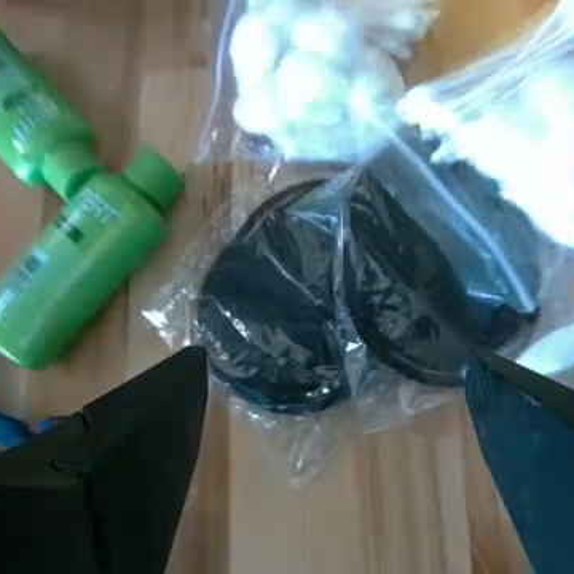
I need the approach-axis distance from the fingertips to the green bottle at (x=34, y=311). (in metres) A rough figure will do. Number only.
0.09
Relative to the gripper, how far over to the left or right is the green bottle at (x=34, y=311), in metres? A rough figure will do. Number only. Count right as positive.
-0.11
